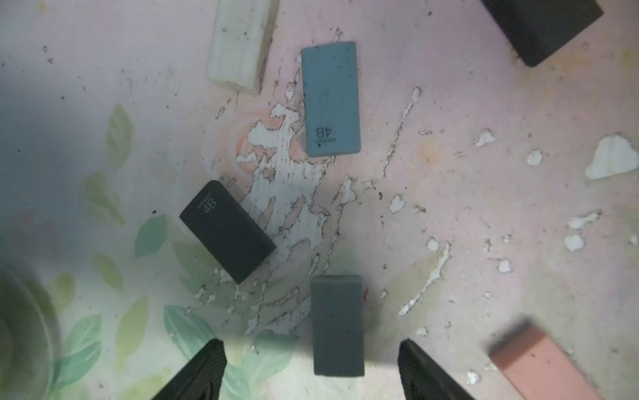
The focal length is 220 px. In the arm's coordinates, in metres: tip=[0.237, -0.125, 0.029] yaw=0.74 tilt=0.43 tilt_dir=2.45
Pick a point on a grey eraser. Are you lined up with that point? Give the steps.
Grey eraser: at (335, 331)
Spot straight below the gripper: (315, 323)
Error right in the picture ~ 0.010 m
Error up in the picture ~ -0.002 m
Picture right, in the arm's axes = (cos(yaw), sin(yaw)) = (cos(0.74), sin(0.74)) = (0.738, 0.674)
Picture up, in the arm's axes = (-sin(yaw), cos(yaw)) = (-0.674, 0.738)
Move = error right * picture right + error up * picture up = 0.010 * (0.738, 0.674) + (-0.002) * (-0.674, 0.738) = (0.009, 0.005) m
Target = tip + move = (0.237, -0.125) + (0.009, 0.005) = (0.246, -0.120) m
Length of the move = sqrt(0.009**2 + 0.005**2) = 0.010 m
Lined up (within 0.02 m)? 0.010 < 0.02, so yes
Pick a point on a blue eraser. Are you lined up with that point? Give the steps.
Blue eraser: at (329, 61)
Spot straight below the gripper: (315, 323)
Error right in the picture ~ 0.006 m
Error up in the picture ~ 0.111 m
Picture right, in the arm's axes = (cos(yaw), sin(yaw)) = (cos(0.74), sin(0.74)) = (0.738, 0.674)
Picture up, in the arm's axes = (-sin(yaw), cos(yaw)) = (-0.674, 0.738)
Move = error right * picture right + error up * picture up = 0.006 * (0.738, 0.674) + 0.111 * (-0.674, 0.738) = (-0.070, 0.086) m
Target = tip + move = (0.237, -0.125) + (-0.070, 0.086) = (0.167, -0.039) m
Length of the move = sqrt((-0.070)**2 + 0.086**2) = 0.111 m
Lined up (within 0.02 m)? 0.111 >= 0.02, so no
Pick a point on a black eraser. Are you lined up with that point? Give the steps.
Black eraser: at (216, 218)
Spot straight below the gripper: (315, 323)
Error right in the picture ~ -0.047 m
Error up in the picture ~ 0.046 m
Picture right, in the arm's axes = (cos(yaw), sin(yaw)) = (cos(0.74), sin(0.74)) = (0.738, 0.674)
Picture up, in the arm's axes = (-sin(yaw), cos(yaw)) = (-0.674, 0.738)
Move = error right * picture right + error up * picture up = -0.047 * (0.738, 0.674) + 0.046 * (-0.674, 0.738) = (-0.066, 0.002) m
Target = tip + move = (0.237, -0.125) + (-0.066, 0.002) = (0.171, -0.123) m
Length of the move = sqrt((-0.066)**2 + 0.002**2) = 0.066 m
Lined up (within 0.02 m)? 0.066 >= 0.02, so no
